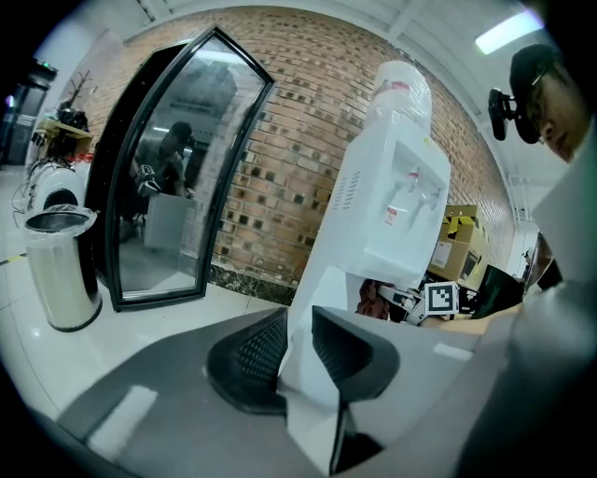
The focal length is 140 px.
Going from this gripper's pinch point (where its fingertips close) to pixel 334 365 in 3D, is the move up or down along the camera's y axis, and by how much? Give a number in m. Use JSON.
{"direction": "down", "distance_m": 0.036}

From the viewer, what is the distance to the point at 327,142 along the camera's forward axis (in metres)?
0.633

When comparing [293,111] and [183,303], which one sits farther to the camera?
[293,111]

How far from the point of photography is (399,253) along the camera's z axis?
346mm

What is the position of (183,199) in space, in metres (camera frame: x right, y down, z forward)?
(-0.400, -0.138, 0.405)

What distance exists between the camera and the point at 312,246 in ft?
2.354

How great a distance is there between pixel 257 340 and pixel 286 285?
2.260 ft

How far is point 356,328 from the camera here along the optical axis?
0.068 metres

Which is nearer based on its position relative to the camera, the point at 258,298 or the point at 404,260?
the point at 404,260

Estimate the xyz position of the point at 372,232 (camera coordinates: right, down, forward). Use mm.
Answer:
(186, -14, 323)

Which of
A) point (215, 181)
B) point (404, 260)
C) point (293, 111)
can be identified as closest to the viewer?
point (404, 260)

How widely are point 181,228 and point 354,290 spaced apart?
63.0 cm

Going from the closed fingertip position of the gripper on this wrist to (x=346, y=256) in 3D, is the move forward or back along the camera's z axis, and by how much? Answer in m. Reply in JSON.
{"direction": "forward", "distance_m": 0.204}

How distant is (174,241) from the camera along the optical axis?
0.436m

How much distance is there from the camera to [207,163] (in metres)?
0.424

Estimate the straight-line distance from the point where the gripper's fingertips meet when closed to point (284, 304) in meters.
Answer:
0.711

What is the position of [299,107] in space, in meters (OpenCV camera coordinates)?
(0.014, -0.693, 0.585)

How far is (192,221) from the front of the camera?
18.41 inches

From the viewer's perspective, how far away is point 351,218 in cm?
34.6

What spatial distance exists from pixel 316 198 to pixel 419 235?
47.0 centimetres

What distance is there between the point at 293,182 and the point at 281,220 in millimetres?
197

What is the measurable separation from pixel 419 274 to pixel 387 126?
1.389 feet

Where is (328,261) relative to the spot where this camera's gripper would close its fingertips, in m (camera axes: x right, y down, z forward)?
(0.082, 0.014, 0.282)

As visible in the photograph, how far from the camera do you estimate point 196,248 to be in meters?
0.496

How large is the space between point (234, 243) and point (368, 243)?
610 millimetres

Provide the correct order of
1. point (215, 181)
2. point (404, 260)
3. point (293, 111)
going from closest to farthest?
1. point (404, 260)
2. point (215, 181)
3. point (293, 111)

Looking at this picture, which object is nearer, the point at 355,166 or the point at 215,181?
the point at 355,166
